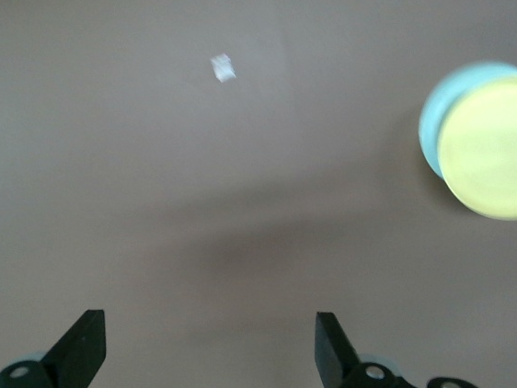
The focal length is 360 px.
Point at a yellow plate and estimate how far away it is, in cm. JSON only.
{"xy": [488, 149], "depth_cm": 41.3}
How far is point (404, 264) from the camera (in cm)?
55.4
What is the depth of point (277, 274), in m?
0.56
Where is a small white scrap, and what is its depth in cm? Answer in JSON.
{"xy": [223, 67], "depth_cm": 50.7}
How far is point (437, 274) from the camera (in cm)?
55.4
